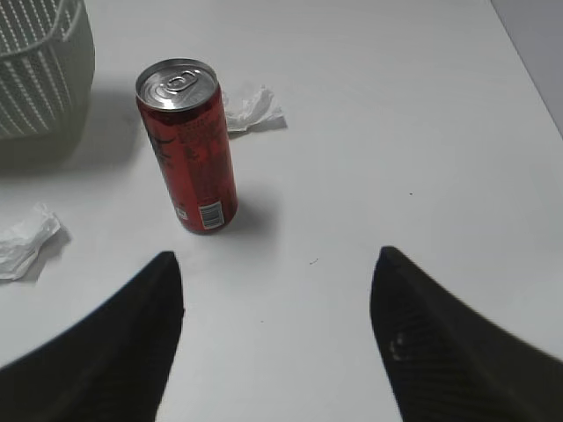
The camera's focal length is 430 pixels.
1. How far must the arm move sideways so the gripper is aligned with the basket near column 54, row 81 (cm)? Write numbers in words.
Nineteen centimetres left.
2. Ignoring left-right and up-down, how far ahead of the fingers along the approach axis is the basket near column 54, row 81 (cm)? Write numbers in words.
Twenty-eight centimetres.
